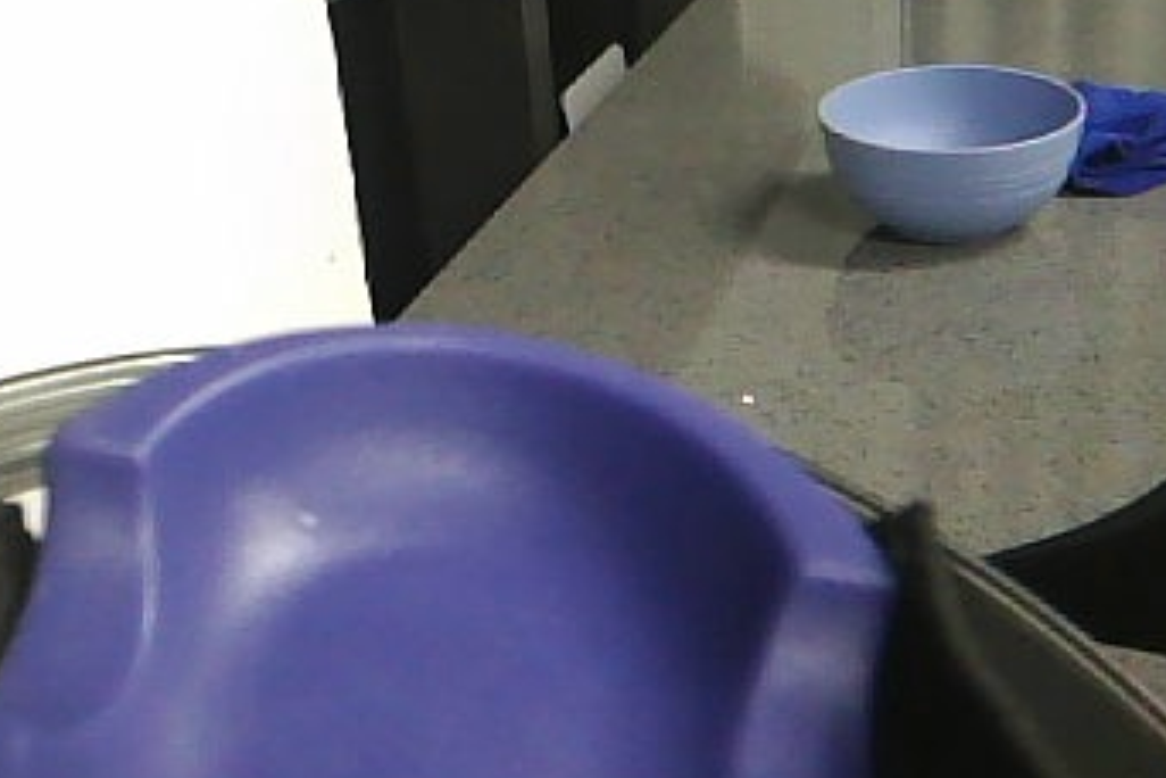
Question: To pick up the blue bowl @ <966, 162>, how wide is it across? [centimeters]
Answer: 13cm

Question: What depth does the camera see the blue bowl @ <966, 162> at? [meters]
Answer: The depth is 0.88m.

